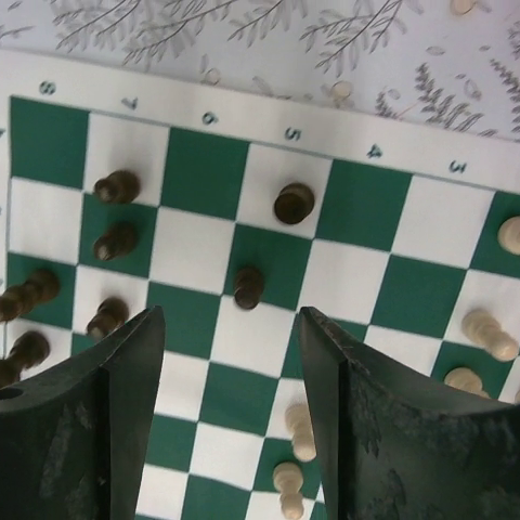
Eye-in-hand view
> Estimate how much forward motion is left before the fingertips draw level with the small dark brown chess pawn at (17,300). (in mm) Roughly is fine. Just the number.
26
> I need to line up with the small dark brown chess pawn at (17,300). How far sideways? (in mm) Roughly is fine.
left: 93
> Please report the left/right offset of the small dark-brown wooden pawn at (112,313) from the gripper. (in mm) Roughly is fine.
left: 56
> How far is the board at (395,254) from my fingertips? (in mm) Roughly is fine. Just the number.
95
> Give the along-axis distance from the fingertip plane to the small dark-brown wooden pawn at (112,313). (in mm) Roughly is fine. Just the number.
33
